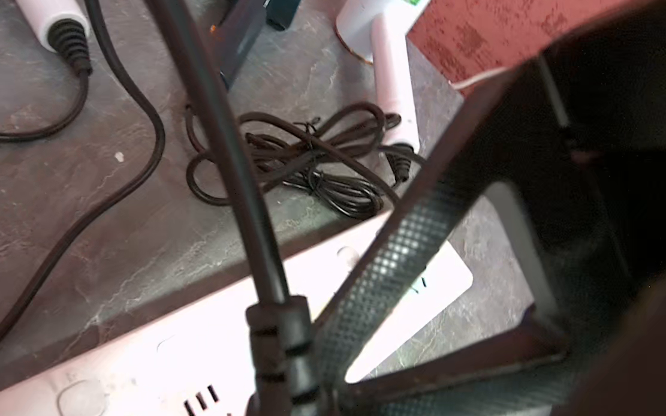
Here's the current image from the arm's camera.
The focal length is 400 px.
**Looking at this photo, what's the depth of point x=23, y=183? No need to be exact.**
8 inches

**Point x=72, y=16 is how far from the camera? No need to be exact.**
10 inches

**Quick one: point x=547, y=240 nearer the lens than point x=237, y=91? Answer yes or no.**
Yes

**Seen from the camera, which is farther off, point x=513, y=343 or point x=226, y=3?**
Point x=226, y=3

**How far from point x=237, y=91 is point x=226, y=3? No need to be exact.**
4 inches

**If I'm looking through this camera, how far away is point x=385, y=397? No need to be exact.**
3 inches

